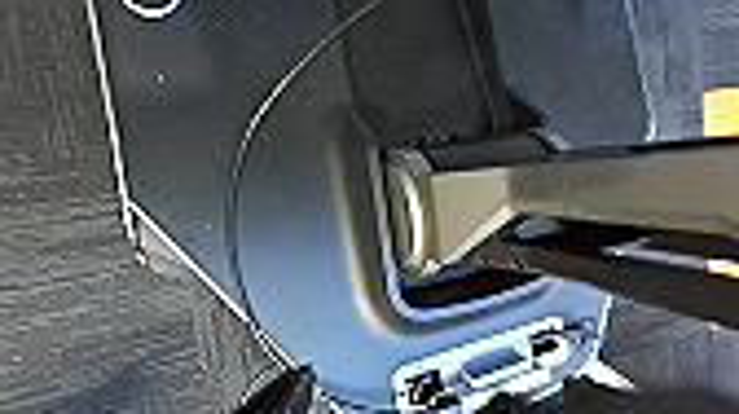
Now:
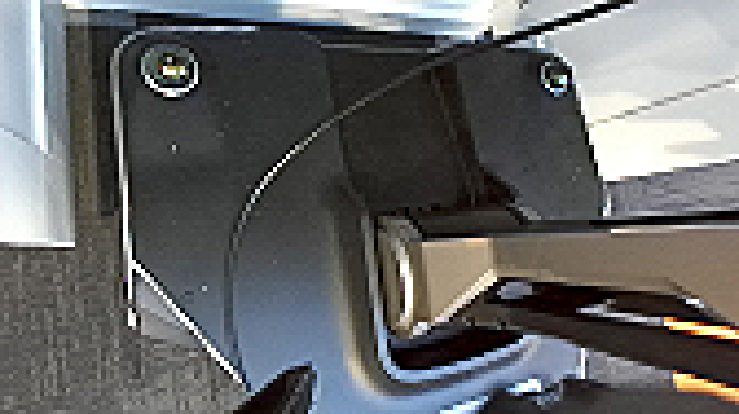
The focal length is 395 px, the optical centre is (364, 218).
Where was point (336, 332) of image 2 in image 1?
[344, 271]
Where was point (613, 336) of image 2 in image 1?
[644, 282]
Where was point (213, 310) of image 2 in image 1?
[216, 250]
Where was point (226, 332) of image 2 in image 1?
[231, 272]
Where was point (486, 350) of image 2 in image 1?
[503, 288]
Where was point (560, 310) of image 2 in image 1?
[585, 250]
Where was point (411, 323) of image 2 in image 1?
[421, 262]
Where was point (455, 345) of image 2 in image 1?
[470, 283]
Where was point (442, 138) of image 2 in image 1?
[463, 57]
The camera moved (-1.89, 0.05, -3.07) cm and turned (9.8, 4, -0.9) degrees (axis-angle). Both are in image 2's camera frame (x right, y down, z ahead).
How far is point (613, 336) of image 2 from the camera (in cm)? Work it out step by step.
Match in image 1: (644, 282)
Lens distortion: small
Without the rotation = (644, 282) rotated by (-9.8, -4, 0.9) degrees = (614, 354)
Parallax in y = 354 - 336 = 18 px
Pixels from centre = 354 - 218 = 136 px
Depth = (focal length * move down - pixels from centre * move ahead) / parallax = (395 * 0.05 - 136 * (-3.07)) / 18 = (19.75 - (-417.52)) / 18 = 437.27 / 18 = 24.3 cm
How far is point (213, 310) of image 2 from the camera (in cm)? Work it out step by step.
Match in image 1: (216, 250)
Lens distortion: small
Without the rotation = (216, 250) rotated by (-9.8, -4, 0.9) degrees = (178, 319)
Parallax in x = 178 - 213 = -35 px
Pixels from centre = 178 - 364 = -186 px
Depth = (focal length * move right - pixels from centre * move ahead) / parallax = (395 * (-1.89) - (-186) * (-3.07)) / (-35) = (-746.55 - 571.02) / (-35) = -1317.57 / (-35) = 37.6 cm
